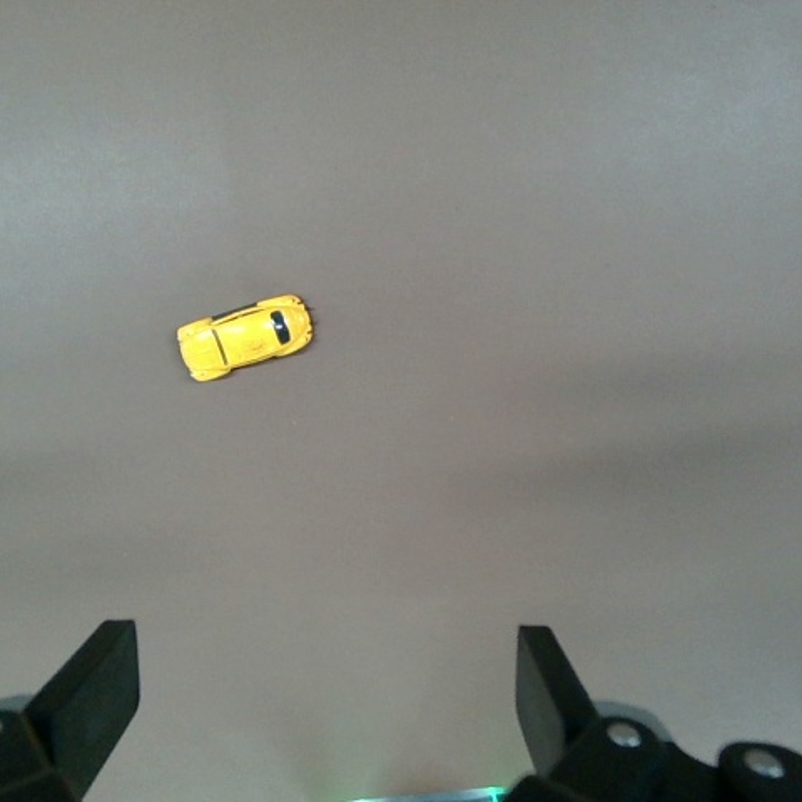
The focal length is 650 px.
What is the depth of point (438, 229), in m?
0.509
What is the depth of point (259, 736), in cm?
62.0
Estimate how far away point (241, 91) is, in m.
0.486
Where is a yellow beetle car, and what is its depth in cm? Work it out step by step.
Pixel: (244, 341)
Edge pixels: (183, 357), (312, 315)
Size in the image = √((312 - 183)² + (357 - 315)²) = 136 px
True size ≈ 10.7 cm
Depth = focal length × true size / size in the image = 650 × 10.7 / 136 = 51.1 cm
